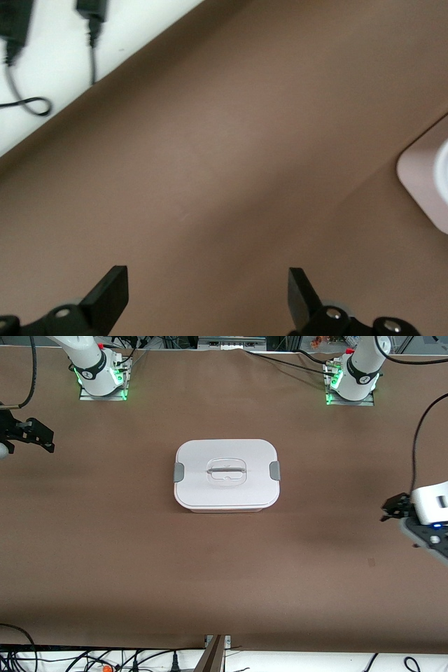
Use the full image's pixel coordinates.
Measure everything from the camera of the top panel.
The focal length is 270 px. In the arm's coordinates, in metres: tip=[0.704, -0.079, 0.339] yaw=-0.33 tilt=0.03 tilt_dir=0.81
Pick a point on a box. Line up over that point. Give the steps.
Box: at (428, 184)
Going straight down, the gripper lands at: (218, 194)
Gap right in the image ≈ 0.326 m
Gap up in the image ≈ 0.022 m
Image right, in the arm's axes = (cos(yaw), sin(yaw)) = (cos(-0.33), sin(-0.33)) = (0.946, -0.324)
Image up, in the arm's axes = (-sin(yaw), cos(yaw)) = (0.324, 0.946)
Move = gap right · image right + gap up · image up = 0.326 · (0.946, -0.324) + 0.022 · (0.324, 0.946) = (0.316, -0.085) m
Goal = tip + move = (0.704, -0.079) + (0.316, -0.085) = (1.020, -0.164) m
Length of the move = √(0.316² + (-0.085)²) = 0.327 m
Already lined up (within 0.02 m)? 0.327 ≥ 0.02, so no
